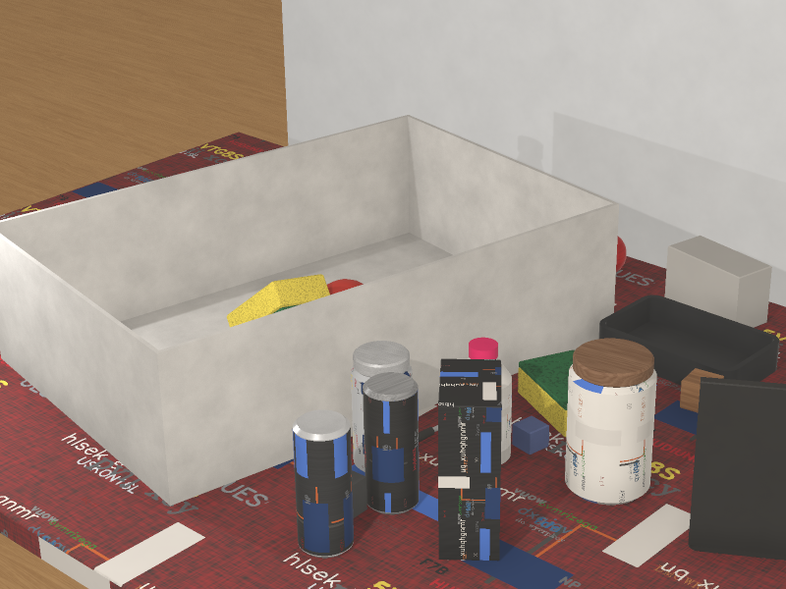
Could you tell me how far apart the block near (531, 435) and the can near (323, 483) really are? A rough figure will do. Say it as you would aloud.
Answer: One foot
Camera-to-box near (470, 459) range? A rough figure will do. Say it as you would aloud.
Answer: Five feet
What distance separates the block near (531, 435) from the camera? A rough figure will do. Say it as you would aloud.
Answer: Five feet
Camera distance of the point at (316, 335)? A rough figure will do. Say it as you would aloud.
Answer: Five feet
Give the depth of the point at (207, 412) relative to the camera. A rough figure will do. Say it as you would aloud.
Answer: Five feet
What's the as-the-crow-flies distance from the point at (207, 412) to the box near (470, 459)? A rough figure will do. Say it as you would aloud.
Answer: One foot
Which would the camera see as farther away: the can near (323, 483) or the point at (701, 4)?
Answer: The point at (701, 4)
